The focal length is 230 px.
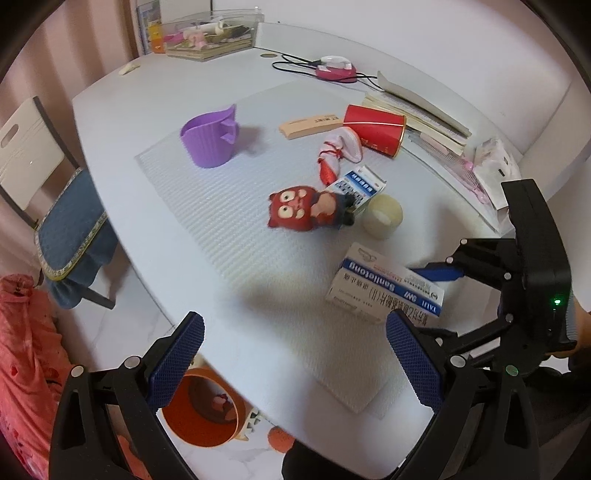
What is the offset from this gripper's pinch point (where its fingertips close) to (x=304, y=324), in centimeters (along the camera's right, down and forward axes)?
(1.0, 2.5, 5.6)

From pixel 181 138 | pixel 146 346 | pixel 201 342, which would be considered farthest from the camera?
pixel 146 346

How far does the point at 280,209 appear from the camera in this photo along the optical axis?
0.647 ft

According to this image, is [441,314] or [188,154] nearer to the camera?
[441,314]

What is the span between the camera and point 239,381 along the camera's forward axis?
163mm

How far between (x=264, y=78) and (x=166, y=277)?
0.430 metres

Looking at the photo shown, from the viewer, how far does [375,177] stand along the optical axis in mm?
228

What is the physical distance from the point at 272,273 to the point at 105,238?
75.7cm

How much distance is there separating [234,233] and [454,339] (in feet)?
0.699

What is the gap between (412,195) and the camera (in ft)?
0.852

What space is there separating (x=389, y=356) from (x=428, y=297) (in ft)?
0.214

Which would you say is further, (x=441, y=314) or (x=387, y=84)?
(x=387, y=84)

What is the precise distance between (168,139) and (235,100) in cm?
13.6

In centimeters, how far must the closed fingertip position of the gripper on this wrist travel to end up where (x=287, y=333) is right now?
6.2

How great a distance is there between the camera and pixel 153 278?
0.190 metres

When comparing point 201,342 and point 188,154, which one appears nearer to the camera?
point 201,342

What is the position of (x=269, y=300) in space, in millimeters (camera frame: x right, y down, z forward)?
(-21, 41, 193)

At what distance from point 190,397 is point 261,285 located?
0.708m

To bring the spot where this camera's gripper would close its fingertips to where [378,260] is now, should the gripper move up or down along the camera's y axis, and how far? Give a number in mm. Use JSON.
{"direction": "up", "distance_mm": 29}

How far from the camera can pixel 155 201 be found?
225 mm

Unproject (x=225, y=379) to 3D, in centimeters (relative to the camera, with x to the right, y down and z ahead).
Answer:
(-5.7, 10.6, 16.4)

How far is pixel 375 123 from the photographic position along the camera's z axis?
0.783 ft

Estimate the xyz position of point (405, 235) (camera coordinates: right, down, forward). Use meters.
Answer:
(0.125, -0.021, 0.232)

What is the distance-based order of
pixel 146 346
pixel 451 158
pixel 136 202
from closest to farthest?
pixel 136 202
pixel 451 158
pixel 146 346

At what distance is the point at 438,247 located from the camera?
0.231m

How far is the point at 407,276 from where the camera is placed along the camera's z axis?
0.190 metres

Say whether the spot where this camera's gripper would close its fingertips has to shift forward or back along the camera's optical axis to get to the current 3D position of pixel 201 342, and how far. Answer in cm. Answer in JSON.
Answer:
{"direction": "back", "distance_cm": 3.1}
